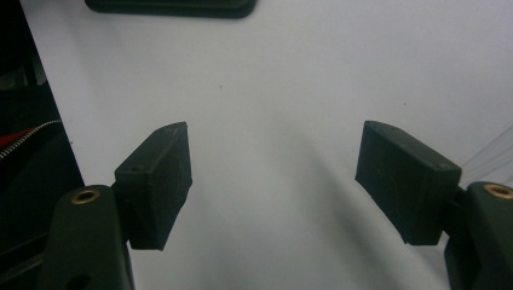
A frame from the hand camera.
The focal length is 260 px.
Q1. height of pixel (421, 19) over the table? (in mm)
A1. 0

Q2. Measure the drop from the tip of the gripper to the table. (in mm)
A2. 36

